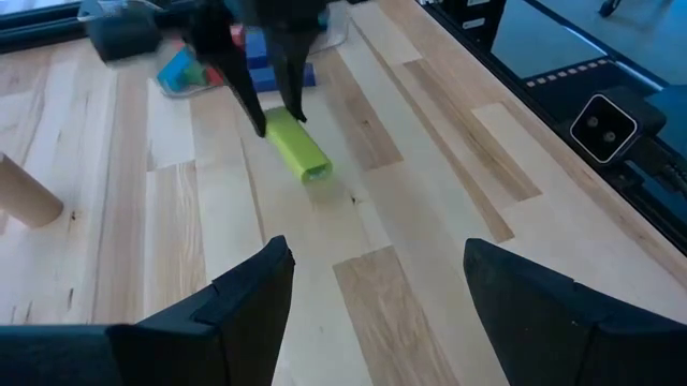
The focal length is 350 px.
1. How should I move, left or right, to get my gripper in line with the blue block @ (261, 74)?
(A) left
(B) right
A
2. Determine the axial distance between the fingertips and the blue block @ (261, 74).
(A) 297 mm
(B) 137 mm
A
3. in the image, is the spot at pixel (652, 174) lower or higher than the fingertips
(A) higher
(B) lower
A
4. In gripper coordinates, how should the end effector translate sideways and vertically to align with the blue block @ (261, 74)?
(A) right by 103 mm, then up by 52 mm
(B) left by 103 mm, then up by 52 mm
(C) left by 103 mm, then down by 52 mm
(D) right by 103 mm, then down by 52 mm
B
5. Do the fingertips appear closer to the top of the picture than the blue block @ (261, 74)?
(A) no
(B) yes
A
